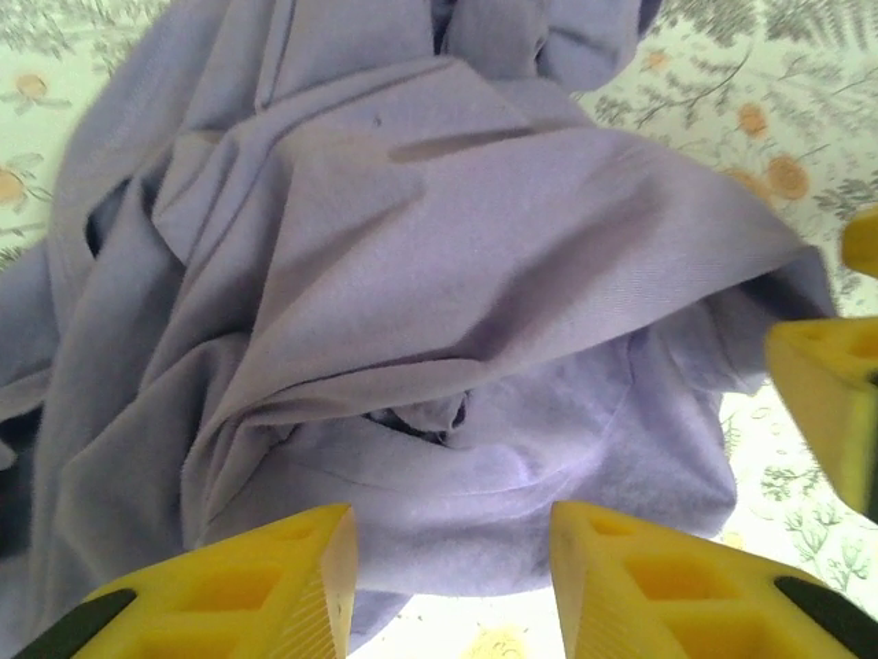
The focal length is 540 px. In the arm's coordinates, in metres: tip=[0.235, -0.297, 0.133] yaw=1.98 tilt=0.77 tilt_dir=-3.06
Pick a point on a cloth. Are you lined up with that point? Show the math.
Cloth: pixel (349, 264)
Where the gripper would land if lowered straight down: (387, 508)
Gap right in the picture: about -0.017 m
Gap up in the picture: about 0.057 m
Picture right, in the arm's axes = (cos(yaw), sin(yaw)) = (cos(1.98), sin(1.98)) = (-0.398, 0.917)
Picture up, in the arm's axes = (-sin(yaw), cos(yaw)) = (-0.917, -0.398)
Move = gap right * picture right + gap up * picture up = -0.017 * (-0.398, 0.917) + 0.057 * (-0.917, -0.398) = (-0.046, -0.038) m
Goal = tip + move = (0.235, -0.297) + (-0.046, -0.038) = (0.189, -0.335) m
Length of the move = sqrt((-0.046)^2 + (-0.038)^2) = 0.060 m
Lined up (within 0.02 m)? 0.060 >= 0.02, so no
